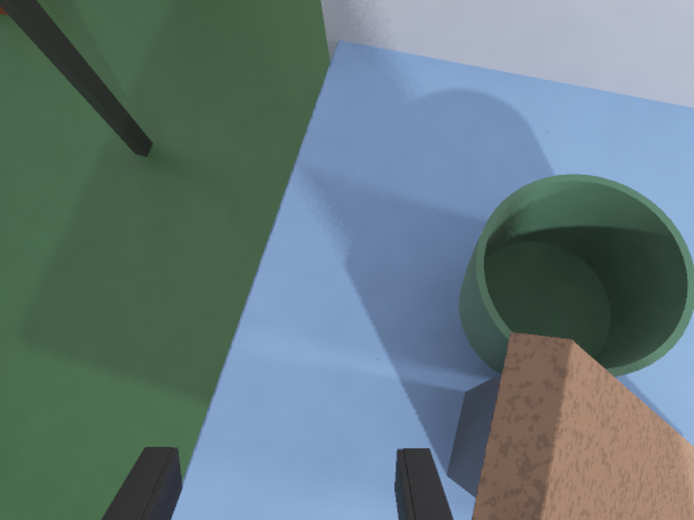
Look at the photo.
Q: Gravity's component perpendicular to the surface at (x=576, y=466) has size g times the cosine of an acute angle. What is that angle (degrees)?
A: 54
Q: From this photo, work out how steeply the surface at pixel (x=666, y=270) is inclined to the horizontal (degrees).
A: 90
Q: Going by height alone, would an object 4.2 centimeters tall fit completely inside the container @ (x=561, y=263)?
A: yes
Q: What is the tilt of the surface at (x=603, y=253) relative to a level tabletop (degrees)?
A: 87
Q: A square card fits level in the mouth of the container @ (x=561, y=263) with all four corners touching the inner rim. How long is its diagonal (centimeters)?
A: 10.3
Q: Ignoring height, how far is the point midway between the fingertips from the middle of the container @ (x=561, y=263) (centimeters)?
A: 15.5
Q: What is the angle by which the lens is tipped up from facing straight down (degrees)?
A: 18
